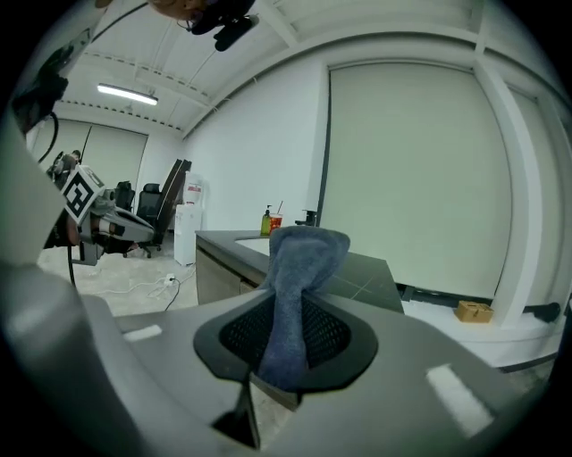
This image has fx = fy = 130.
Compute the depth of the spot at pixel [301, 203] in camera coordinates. About 0.873 m
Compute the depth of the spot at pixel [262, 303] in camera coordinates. About 0.082 m
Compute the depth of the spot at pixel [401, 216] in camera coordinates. About 0.703 m
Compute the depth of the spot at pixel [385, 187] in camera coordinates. About 0.758 m
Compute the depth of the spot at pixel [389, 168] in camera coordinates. About 0.734 m
